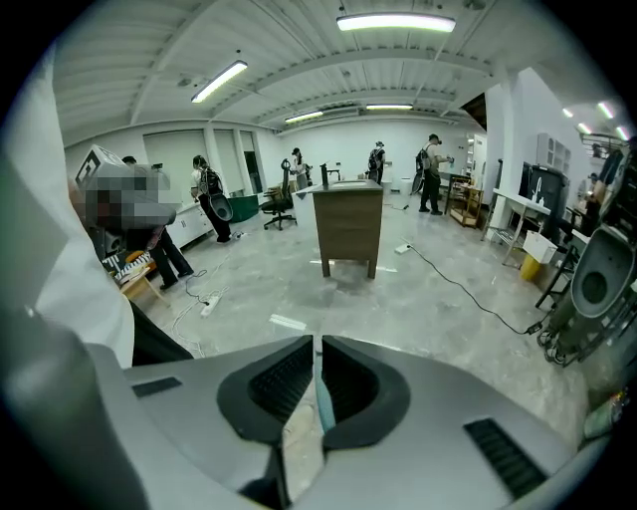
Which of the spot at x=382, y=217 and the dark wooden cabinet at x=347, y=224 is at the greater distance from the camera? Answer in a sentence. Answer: When the spot at x=382, y=217 and the dark wooden cabinet at x=347, y=224 are compared by camera distance, the farther is the spot at x=382, y=217.
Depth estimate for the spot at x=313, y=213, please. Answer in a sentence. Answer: From the lens, the spot at x=313, y=213 is about 229.1 centimeters away.
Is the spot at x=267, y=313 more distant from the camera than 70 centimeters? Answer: Yes
